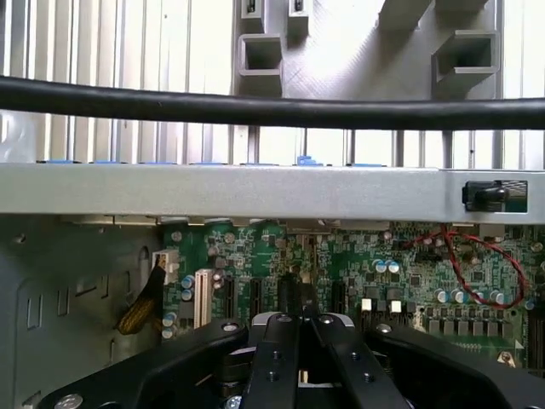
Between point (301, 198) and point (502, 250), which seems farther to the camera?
point (502, 250)

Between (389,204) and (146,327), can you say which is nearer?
(389,204)

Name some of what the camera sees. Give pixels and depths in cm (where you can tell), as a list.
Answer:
- black cable (256,106)
- case wall (256,190): 10.5 cm

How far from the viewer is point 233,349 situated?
10.3 cm

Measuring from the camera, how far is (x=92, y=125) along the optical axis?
284 millimetres

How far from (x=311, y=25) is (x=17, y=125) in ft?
0.732

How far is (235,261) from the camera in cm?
26.1

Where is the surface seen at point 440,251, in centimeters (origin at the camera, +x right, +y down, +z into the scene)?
(12.6, 3.2, 24.9)

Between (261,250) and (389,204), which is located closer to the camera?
(389,204)

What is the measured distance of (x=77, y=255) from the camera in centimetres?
17.0

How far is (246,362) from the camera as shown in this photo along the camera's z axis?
4.07 inches

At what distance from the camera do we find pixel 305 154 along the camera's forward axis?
10.92 inches

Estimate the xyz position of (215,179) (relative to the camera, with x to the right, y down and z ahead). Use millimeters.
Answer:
(-18, -9, 106)

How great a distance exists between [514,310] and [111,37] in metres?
0.391

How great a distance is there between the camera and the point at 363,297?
252 millimetres

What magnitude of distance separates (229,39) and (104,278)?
8.36 inches

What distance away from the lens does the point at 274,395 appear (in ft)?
0.233

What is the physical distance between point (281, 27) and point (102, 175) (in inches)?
8.74
